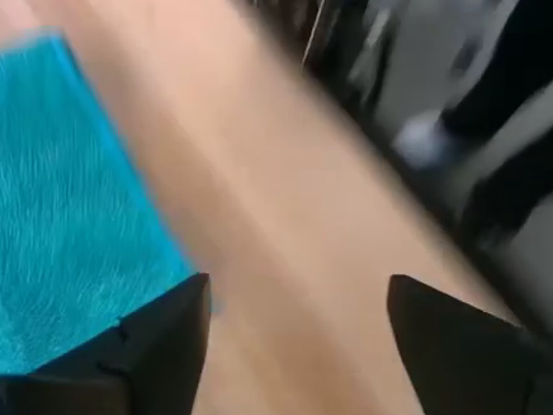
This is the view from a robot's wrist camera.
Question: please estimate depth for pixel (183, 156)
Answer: 18.2 centimeters

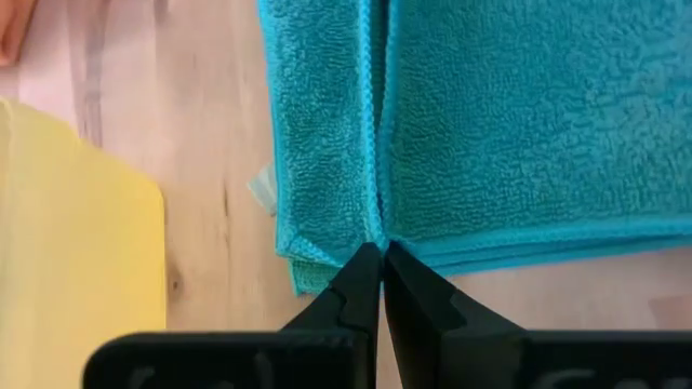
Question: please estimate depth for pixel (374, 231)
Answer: 12.2 centimeters

